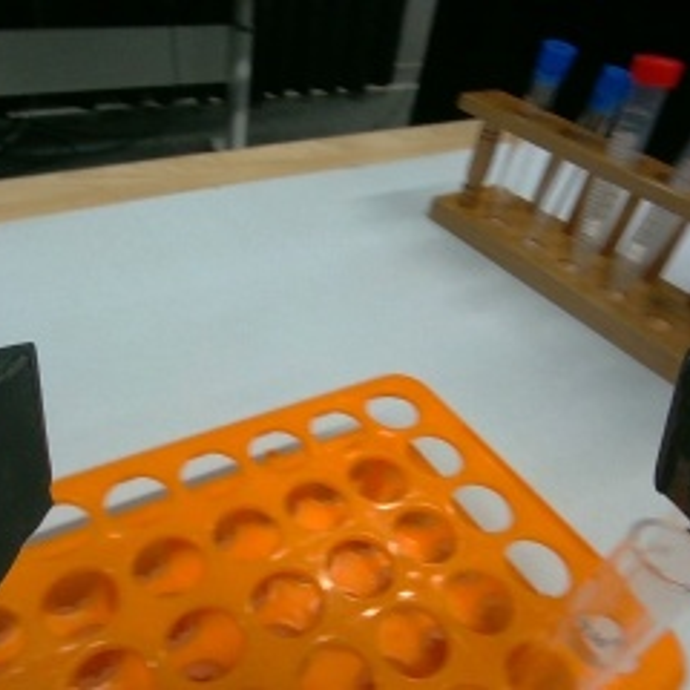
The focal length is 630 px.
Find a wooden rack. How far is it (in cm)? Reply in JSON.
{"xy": [659, 320], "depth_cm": 34.3}
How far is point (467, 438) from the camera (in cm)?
20.7
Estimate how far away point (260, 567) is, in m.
0.161
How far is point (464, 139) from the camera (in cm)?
62.7
